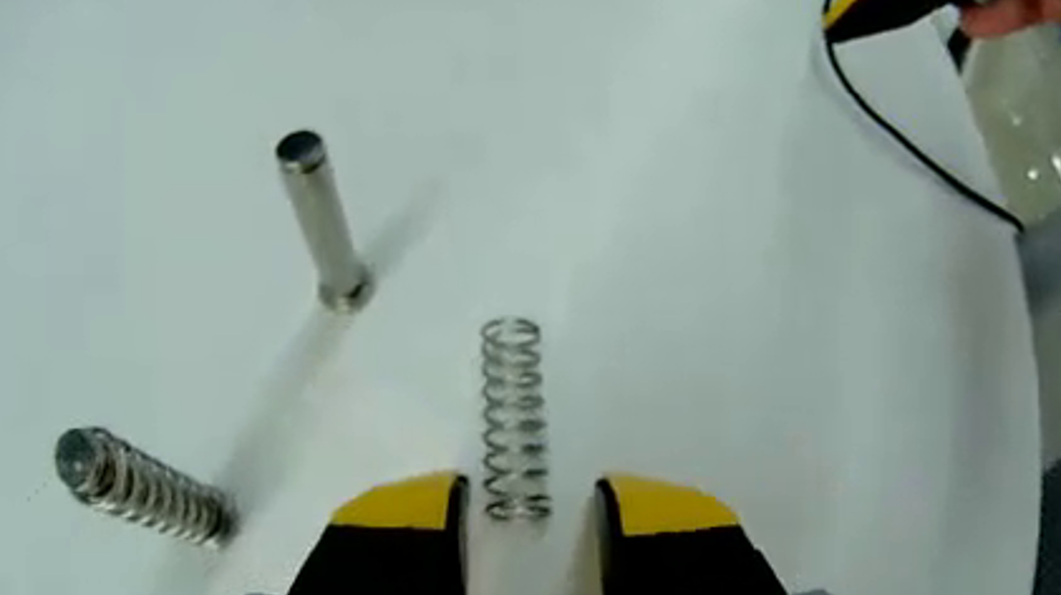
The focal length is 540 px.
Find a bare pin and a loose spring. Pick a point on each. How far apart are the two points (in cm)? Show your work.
Bare pin: at (318, 218), depth ≈ 12.1 cm
Loose spring: at (510, 417), depth ≈ 13.3 cm
Gap across the image ≈ 6.9 cm
Depth gap = 13.3 − 12.1 = 1.2 cm
Straight-line distance = √(gap across the image² + depth gap²) = √(6.9² + 1.2²) = 7.0 cm
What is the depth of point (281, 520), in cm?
10.8
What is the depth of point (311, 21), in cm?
24.8
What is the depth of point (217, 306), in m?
0.14
